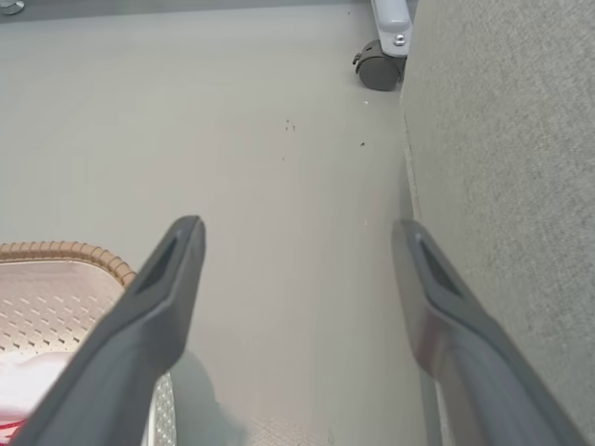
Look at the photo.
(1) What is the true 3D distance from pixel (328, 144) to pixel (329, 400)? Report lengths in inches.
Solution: Roughly 11.0 in.
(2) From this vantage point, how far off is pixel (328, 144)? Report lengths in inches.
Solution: It's about 21.4 in away.
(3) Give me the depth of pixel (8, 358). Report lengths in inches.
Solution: Its depth is about 15.2 in.
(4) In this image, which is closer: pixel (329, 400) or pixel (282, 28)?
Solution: Looks like pixel (329, 400).
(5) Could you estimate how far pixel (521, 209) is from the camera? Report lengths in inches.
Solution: The camera is 7.1 in from pixel (521, 209).
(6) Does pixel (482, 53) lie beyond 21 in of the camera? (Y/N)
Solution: N.
